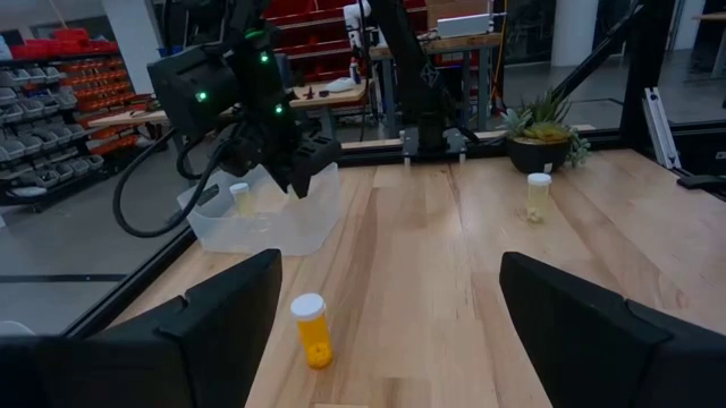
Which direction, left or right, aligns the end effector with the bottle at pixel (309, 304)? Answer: left
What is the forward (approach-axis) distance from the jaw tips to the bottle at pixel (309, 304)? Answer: 148 mm.
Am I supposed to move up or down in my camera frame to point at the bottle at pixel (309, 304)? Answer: Go down.
